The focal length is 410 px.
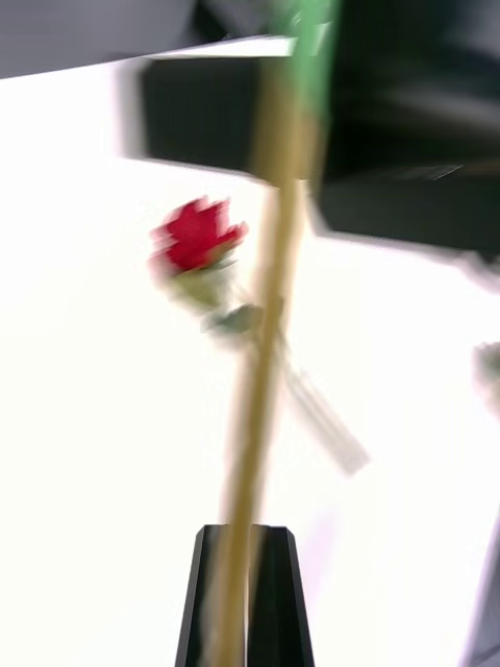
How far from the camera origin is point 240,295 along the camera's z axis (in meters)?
0.43

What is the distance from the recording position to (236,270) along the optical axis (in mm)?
446

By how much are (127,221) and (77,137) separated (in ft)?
0.38

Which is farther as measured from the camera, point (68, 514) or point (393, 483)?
point (393, 483)

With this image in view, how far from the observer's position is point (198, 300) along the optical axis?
1.340 ft

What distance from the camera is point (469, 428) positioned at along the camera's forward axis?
1.616ft

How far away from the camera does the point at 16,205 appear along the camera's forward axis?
37.0cm

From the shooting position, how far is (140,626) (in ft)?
0.90

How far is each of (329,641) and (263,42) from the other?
82.7 cm

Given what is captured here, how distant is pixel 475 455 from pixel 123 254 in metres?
0.46

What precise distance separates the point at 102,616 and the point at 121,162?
41.7 cm

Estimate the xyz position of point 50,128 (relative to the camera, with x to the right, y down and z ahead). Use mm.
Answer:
(-207, -215, 424)

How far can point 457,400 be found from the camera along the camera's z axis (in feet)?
1.66

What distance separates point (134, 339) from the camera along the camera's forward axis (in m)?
0.36

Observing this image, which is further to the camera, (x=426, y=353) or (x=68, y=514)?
(x=426, y=353)

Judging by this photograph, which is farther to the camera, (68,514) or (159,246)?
(159,246)

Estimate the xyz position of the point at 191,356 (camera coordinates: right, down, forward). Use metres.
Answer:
(-0.052, 0.021, 0.378)
